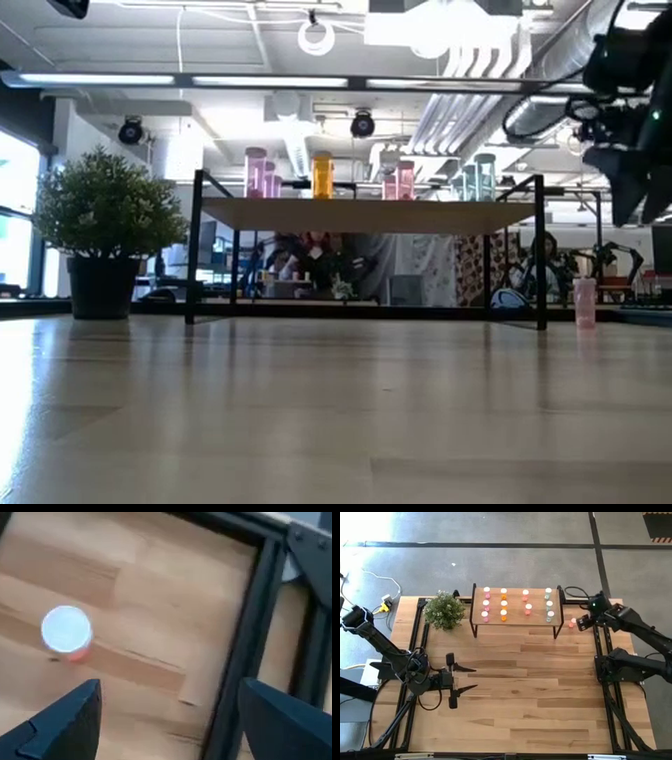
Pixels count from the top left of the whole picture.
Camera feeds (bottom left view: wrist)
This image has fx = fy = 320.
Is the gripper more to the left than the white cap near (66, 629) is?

no

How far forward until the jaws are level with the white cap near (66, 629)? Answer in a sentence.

Moving straight along its axis, the tool tip reaches the level of the white cap near (66, 629) after 74 millimetres.

